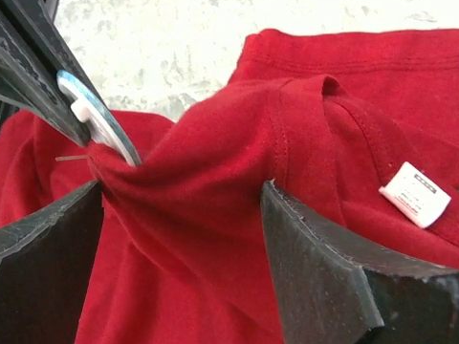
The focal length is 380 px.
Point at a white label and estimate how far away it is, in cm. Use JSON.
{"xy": [410, 191], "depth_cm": 17.2}
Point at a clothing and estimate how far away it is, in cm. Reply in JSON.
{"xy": [181, 301], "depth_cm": 23.8}
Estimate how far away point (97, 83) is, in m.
0.40
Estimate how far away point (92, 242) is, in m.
0.13
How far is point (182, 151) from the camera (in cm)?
12.6
